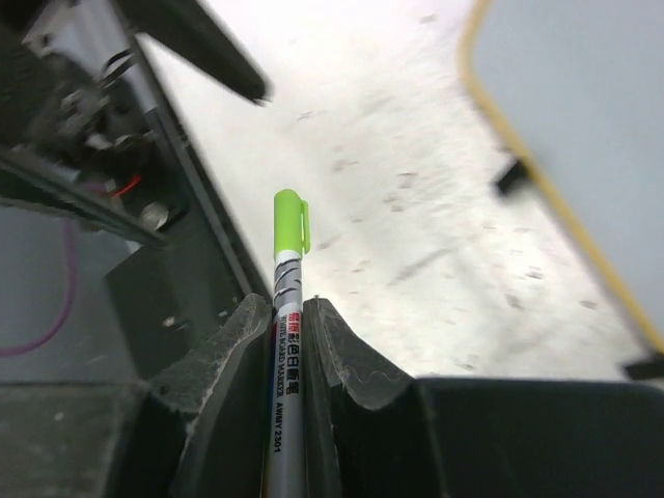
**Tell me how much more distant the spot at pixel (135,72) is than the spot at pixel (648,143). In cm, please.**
The difference in camera distance, the spot at pixel (135,72) minus the spot at pixel (648,143), is 26 centimetres.

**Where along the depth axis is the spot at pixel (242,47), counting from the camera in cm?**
Measured from the camera, the spot at pixel (242,47) is 45 centimetres away.

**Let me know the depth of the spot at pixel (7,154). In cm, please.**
The camera sees the spot at pixel (7,154) at a depth of 13 centimetres.

